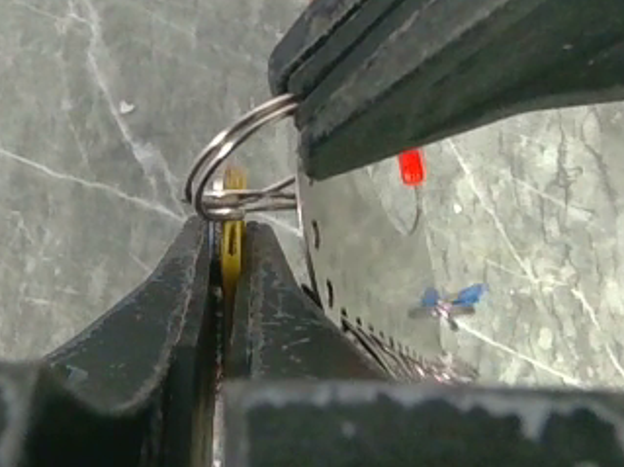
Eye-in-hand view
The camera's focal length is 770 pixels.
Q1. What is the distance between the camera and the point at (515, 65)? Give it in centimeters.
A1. 8.5

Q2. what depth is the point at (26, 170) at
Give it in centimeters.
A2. 46.4

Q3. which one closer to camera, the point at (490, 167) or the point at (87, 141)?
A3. point at (490, 167)

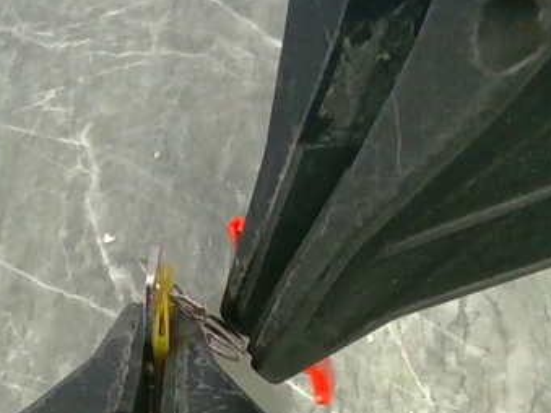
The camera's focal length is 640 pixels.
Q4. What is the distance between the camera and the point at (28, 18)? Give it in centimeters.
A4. 62.1

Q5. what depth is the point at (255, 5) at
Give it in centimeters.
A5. 54.5

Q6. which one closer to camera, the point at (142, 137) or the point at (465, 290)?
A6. point at (465, 290)

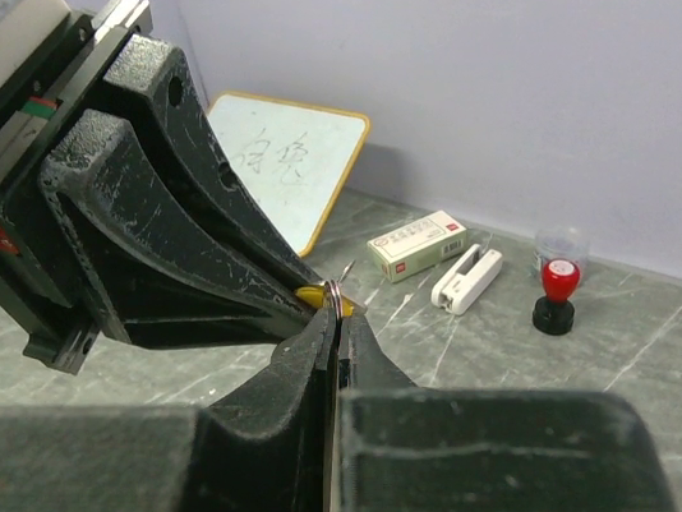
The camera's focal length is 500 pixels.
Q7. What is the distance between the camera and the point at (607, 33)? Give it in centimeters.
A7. 48.5

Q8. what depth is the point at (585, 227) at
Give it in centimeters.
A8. 61.3

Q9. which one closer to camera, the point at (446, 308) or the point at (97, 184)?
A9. point at (97, 184)

